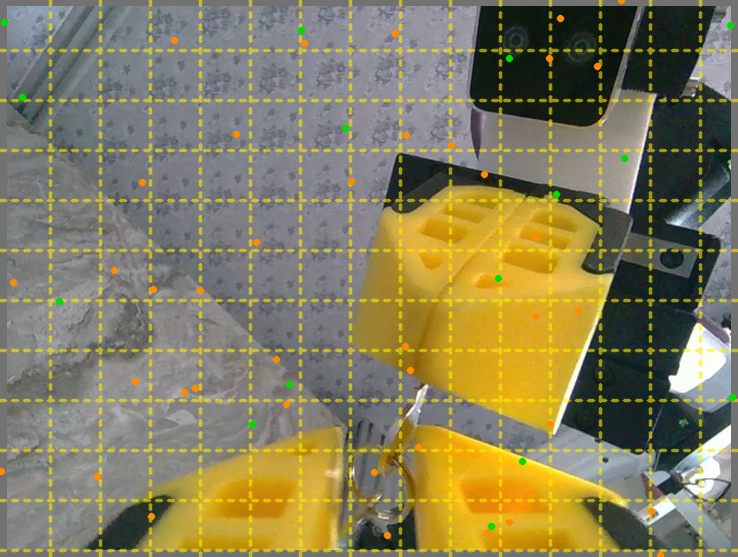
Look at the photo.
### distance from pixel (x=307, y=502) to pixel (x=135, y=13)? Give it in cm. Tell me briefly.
~82.0 centimeters

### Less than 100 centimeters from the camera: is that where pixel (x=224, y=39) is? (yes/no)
Yes.

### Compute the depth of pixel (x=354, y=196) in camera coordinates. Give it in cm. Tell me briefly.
Roughly 71.1 centimeters from the viewpoint.

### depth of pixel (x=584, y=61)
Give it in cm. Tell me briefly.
Around 12.5 centimeters.

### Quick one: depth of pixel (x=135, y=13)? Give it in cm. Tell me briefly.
Close to 67.8 centimeters.

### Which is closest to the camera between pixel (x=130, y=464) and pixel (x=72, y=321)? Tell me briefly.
Pixel (x=130, y=464), I think.

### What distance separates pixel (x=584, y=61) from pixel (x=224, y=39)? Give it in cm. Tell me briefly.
About 68.0 centimeters.

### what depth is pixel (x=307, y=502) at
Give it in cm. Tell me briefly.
Maybe 6.3 centimeters.

